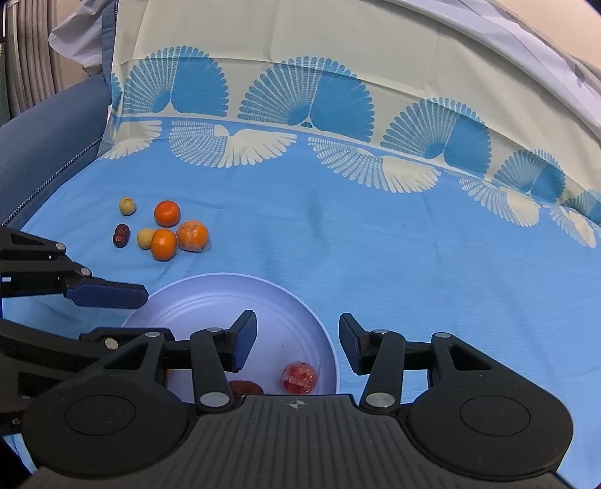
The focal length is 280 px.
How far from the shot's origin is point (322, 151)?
0.518 meters

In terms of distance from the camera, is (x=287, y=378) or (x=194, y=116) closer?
(x=287, y=378)

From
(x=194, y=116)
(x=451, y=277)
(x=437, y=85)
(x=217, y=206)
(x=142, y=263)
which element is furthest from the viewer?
(x=194, y=116)

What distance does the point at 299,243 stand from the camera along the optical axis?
350 millimetres

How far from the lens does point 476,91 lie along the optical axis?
17.44 inches

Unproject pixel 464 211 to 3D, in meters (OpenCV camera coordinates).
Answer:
(0.300, -0.074, 0.441)

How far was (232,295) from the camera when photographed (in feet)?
0.903

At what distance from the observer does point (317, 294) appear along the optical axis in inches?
11.72

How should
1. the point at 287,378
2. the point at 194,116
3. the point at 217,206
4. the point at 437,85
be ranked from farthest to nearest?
the point at 194,116
the point at 437,85
the point at 217,206
the point at 287,378

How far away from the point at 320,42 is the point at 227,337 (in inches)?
21.93

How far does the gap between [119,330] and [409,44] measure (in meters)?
0.629

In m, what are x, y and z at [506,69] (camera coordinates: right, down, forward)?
(0.468, -0.412, 0.393)

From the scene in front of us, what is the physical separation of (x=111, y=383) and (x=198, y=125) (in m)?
0.599

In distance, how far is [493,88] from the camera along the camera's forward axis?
0.428 meters

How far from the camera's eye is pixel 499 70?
0.401 m

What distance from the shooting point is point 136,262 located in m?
0.305

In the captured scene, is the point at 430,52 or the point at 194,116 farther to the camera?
the point at 194,116

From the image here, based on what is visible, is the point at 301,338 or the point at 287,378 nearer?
the point at 287,378

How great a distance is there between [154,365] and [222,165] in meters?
0.447

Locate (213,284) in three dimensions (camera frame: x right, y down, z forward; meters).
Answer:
(-0.085, 0.032, 0.272)

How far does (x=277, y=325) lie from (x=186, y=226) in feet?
0.540

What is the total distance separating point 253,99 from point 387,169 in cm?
30.6

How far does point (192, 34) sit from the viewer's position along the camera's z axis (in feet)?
1.385
